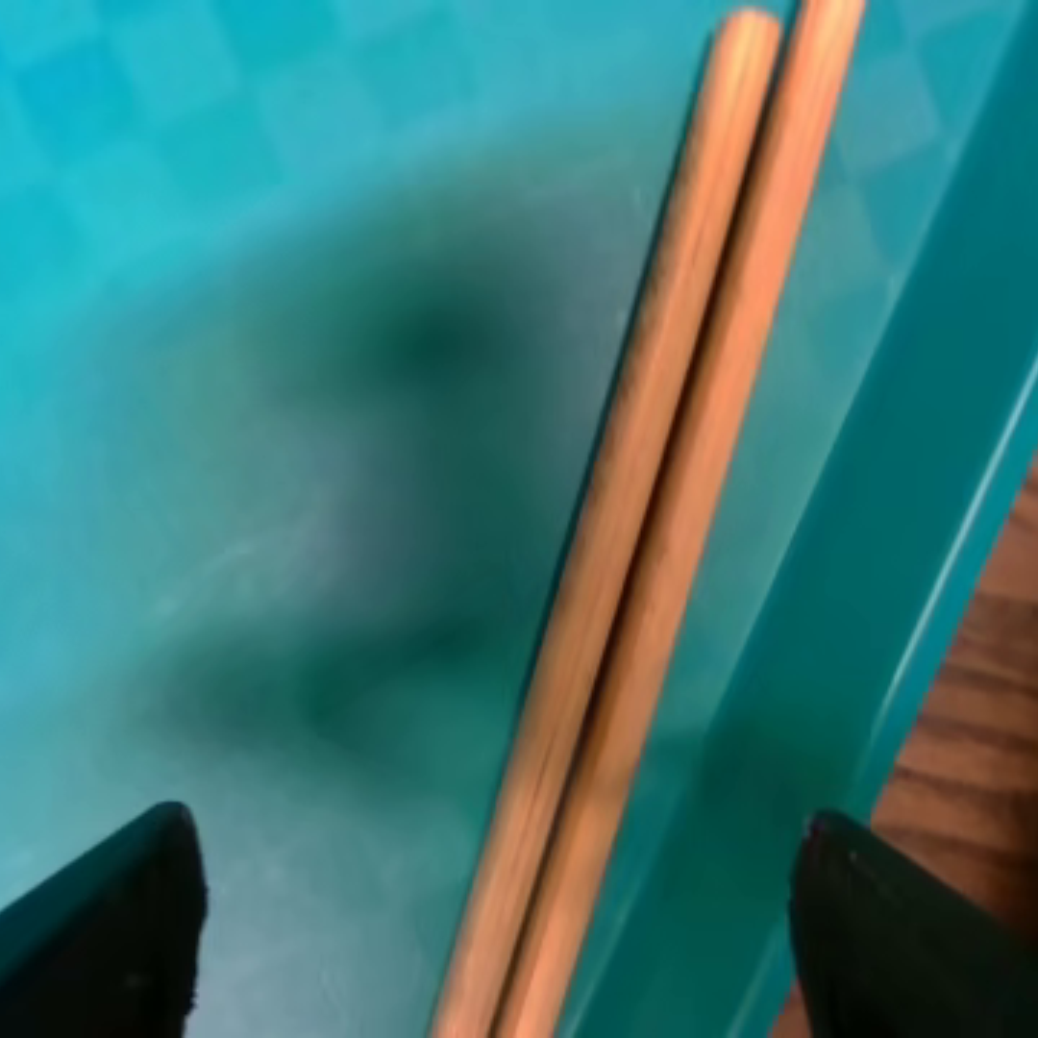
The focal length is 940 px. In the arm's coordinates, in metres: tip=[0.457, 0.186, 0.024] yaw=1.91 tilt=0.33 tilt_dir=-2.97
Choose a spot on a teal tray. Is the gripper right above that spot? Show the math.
Teal tray: pixel (108, 298)
Where the gripper would land: (482, 770)
Gap right in the picture ≈ -0.045 m
Gap up in the picture ≈ 0.058 m
Picture right, in the arm's axes = (cos(yaw), sin(yaw)) = (cos(1.91), sin(1.91)) = (-0.333, 0.943)
Picture up, in the arm's axes = (-sin(yaw), cos(yaw)) = (-0.943, -0.333)
Move = gap right · picture right + gap up · picture up = -0.045 · (-0.333, 0.943) + 0.058 · (-0.943, -0.333) = (-0.040, -0.062) m
Goal = tip + move = (0.457, 0.186) + (-0.040, -0.062) = (0.417, 0.124) m
Length of the move = √((-0.040)² + (-0.062)²) = 0.074 m
Lined up (within 0.02 m)? 0.074 ≥ 0.02, so no
